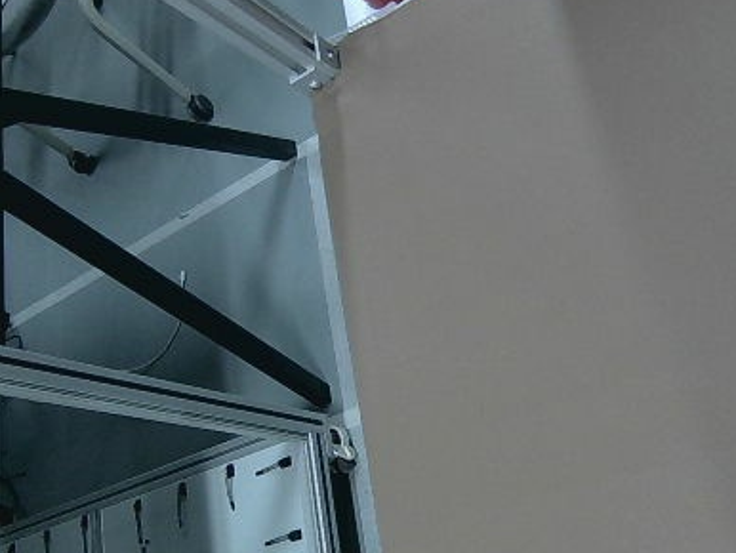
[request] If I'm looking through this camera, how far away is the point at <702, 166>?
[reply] 0.533 m
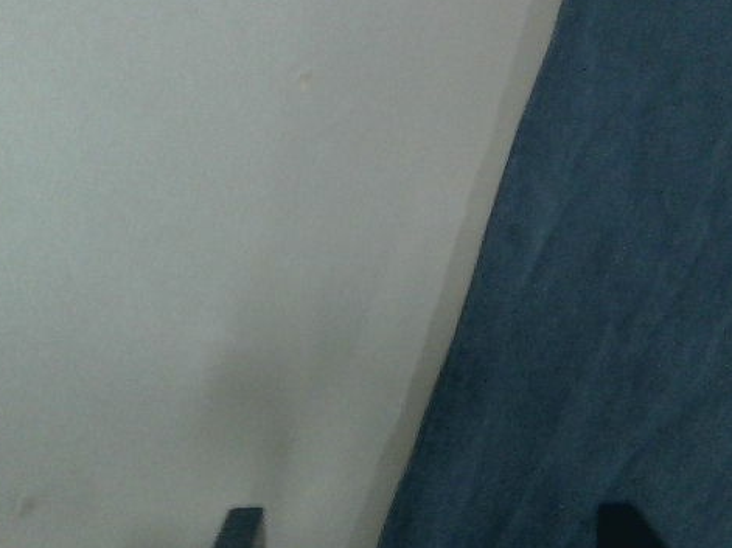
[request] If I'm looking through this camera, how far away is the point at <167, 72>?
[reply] 0.181 m
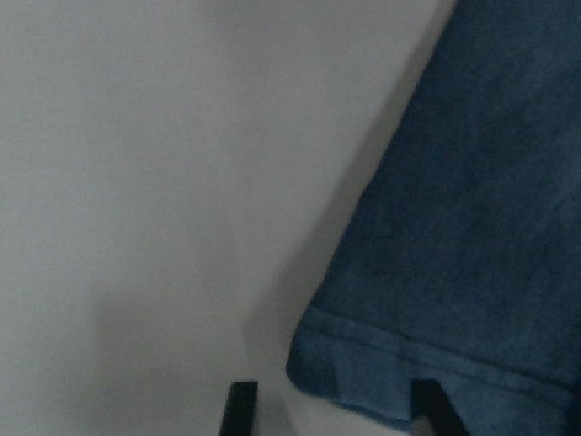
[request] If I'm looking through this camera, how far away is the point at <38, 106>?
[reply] 0.161 m
